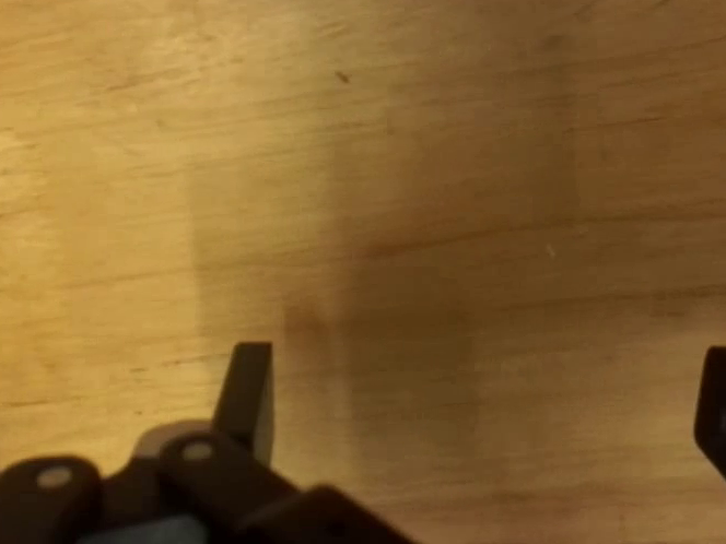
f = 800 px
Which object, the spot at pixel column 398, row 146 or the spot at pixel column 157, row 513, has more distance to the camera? spot at pixel column 398, row 146
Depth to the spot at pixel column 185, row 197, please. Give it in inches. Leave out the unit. 7.9
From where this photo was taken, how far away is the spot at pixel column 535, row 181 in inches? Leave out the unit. 7.6
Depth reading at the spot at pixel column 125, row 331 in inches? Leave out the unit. 8.2
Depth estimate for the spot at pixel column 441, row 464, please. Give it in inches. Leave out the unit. 8.3
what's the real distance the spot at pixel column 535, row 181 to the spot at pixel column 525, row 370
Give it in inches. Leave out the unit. 1.9
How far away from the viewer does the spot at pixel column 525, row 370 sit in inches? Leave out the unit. 8.0
